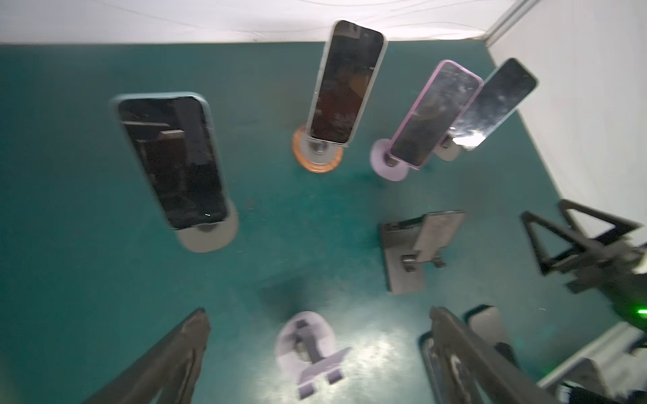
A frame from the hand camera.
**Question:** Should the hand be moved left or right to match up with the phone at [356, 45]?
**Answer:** right

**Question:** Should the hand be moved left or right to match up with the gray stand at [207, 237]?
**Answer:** left

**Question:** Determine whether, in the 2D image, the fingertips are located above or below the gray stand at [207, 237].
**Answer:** below

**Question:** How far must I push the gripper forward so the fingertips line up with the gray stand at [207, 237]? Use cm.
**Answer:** 21.4 cm

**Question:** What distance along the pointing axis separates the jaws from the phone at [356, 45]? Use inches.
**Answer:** 10.2 in

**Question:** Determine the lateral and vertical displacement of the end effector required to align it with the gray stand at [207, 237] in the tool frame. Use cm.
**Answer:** 16.2 cm to the left, 11.4 cm down

